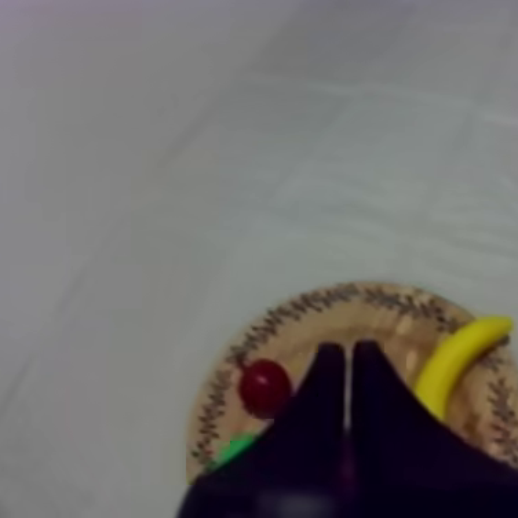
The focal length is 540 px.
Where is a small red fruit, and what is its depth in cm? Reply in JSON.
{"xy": [265, 387], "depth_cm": 48.1}
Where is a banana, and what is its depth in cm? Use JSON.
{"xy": [463, 361], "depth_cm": 46.4}
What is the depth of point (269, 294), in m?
0.59
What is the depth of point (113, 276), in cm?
65.7
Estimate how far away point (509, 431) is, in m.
0.44
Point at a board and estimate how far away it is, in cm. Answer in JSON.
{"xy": [374, 320], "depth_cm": 54.3}
